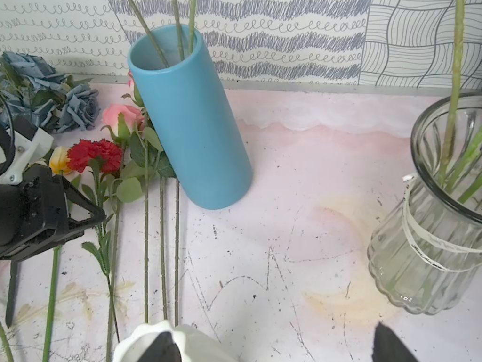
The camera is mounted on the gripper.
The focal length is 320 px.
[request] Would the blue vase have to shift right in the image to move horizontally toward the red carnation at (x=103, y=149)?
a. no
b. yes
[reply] a
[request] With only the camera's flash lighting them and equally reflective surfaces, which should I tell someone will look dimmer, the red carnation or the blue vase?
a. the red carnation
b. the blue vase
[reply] a
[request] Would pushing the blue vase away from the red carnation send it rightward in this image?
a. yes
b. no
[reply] a
